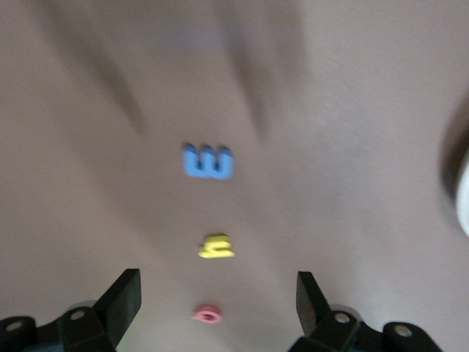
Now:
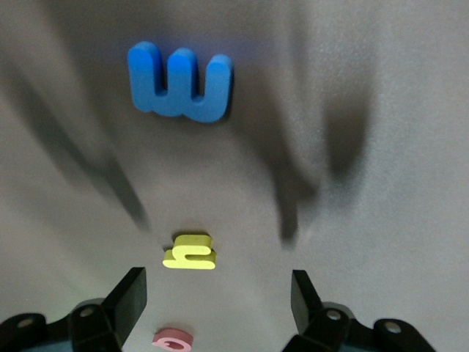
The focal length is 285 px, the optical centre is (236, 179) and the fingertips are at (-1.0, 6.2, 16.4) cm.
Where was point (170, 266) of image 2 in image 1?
[204, 256]
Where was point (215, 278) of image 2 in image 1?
[236, 262]
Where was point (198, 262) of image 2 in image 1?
[224, 253]
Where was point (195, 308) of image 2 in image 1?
[222, 286]
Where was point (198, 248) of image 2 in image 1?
[222, 243]
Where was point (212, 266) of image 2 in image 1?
[233, 254]
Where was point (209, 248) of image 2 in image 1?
[229, 243]
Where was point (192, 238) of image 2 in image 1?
[216, 238]
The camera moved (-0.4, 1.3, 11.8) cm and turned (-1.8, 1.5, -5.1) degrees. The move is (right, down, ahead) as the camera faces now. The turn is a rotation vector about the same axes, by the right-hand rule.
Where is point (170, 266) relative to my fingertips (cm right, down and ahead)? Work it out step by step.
Match in image 1: (204, 256)
Lens distortion: small
Without the rotation = (204, 256) rotated by (1.8, -1.5, 5.1) degrees = (190, 243)
Disparity in y = 243 - 266 = -23 px
Pixels from centre = 243 - 179 = 64 px
Depth = (focal length × move down - pixels from centre × move ahead) / disparity = (285 × 1.3 - 64 × 11.8) / (-23) = (370.5 - 755.2) / (-23) = -384.7 / (-23) = 16.7 cm
Right of the camera = (x - centre x) × depth / focal length = (170 - 236) × 16.7 / 285 = -3.9 cm
Down from the camera = (y - centre y) × depth / focal length = (266 - 179) × 16.7 / 285 = 5.1 cm
Offset = (right, down, depth) - fingertips = (-3.9, 5.1, 16.7) - (-1.0, 6.2, 16.4) = (-2.9, -1.1, 0.3) cm
Would the fingertips close on that exact spot? maybe
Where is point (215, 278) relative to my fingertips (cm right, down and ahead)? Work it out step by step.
Match in image 1: (236, 262)
Lens distortion: small
Without the rotation = (236, 262) rotated by (1.8, -1.5, 5.1) degrees = (222, 252)
Disparity in y = 252 - 278 = -26 px
Pixels from centre = 252 - 179 = 73 px
Depth = (focal length × move down - pixels from centre × move ahead) / disparity = (285 × 1.3 - 73 × 11.8) / (-26) = (370.5 - 861.4) / (-26) = -490.9 / (-26) = 18.9 cm
Right of the camera = (x - centre x) × depth / focal length = (215 - 236) × 18.9 / 285 = -1.4 cm
Down from the camera = (y - centre y) × depth / focal length = (278 - 179) × 18.9 / 285 = 6.6 cm
Offset = (right, down, depth) - fingertips = (-1.4, 6.6, 18.9) - (-1.0, 6.2, 16.4) = (-0.4, 0.4, 2.5) cm
Would the fingertips close on that exact spot? no
